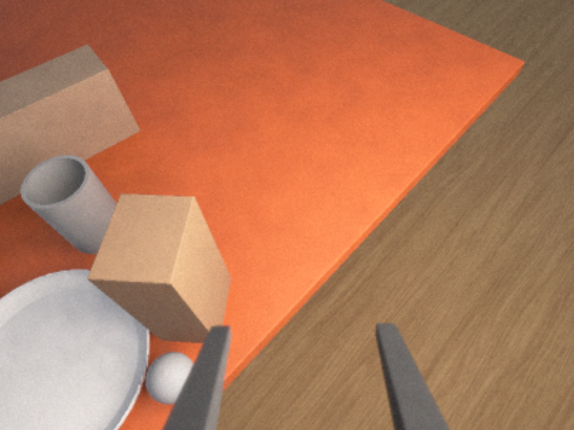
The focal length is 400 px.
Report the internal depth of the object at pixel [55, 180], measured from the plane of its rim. 0.106 meters
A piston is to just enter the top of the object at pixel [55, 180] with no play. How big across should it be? 0.063 meters
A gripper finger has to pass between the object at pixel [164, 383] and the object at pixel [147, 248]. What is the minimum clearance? 0.016 meters
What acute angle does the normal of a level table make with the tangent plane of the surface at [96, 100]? 0 deg
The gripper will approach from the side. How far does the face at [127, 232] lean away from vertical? 90 deg
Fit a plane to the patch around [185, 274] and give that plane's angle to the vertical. 0 deg
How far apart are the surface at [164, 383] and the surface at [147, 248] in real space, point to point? 0.150 meters
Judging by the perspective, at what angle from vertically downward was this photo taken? 31 deg
